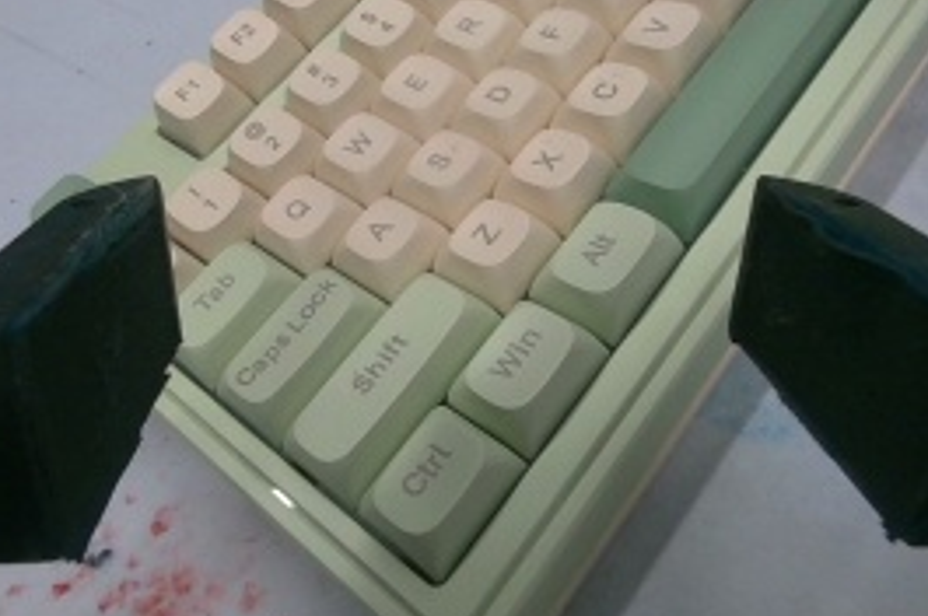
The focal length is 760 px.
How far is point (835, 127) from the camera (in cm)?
13.7
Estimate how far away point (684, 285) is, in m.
0.13
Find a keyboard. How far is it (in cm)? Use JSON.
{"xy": [572, 36], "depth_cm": 15.5}
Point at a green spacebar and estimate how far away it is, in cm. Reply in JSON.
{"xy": [677, 176], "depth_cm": 13.2}
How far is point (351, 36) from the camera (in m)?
0.17
